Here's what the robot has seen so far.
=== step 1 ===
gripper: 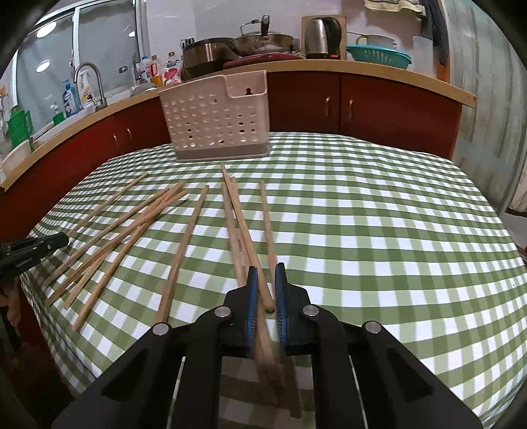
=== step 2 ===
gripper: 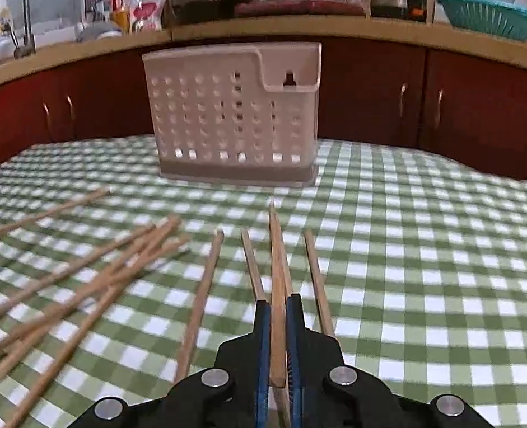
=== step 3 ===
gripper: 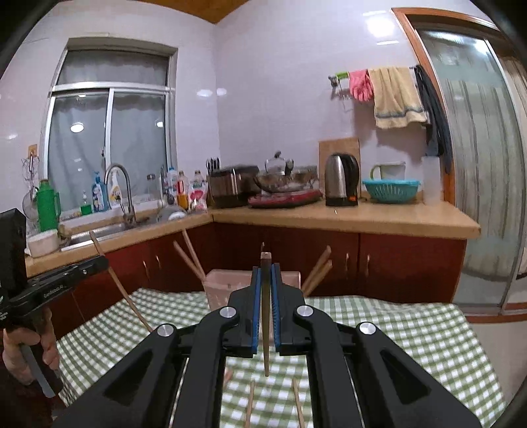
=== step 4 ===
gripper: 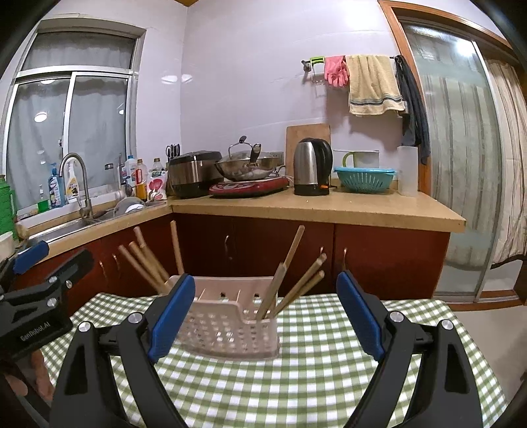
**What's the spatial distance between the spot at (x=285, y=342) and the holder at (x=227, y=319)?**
14.7 cm

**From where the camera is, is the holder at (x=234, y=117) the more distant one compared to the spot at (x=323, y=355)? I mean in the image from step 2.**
Yes

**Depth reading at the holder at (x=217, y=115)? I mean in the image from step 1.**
The depth is 28.1 cm.

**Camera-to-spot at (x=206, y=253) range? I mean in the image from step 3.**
Maybe 100.4 cm.

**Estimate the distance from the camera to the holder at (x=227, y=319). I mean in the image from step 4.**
Depth: 26.7 cm.

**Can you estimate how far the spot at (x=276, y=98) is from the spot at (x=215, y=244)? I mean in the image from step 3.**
My estimate is 108.8 cm.

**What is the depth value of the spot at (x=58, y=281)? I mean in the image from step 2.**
It's about 24.1 cm away.

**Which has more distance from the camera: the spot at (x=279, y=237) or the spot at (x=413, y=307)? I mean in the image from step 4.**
The spot at (x=279, y=237) lies farther out.

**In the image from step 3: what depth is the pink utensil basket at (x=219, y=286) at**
Estimated at 35.5 cm.

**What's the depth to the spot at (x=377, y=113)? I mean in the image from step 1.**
That's 44.7 cm.

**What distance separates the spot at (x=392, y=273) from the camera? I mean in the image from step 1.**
The depth is 13.6 cm.

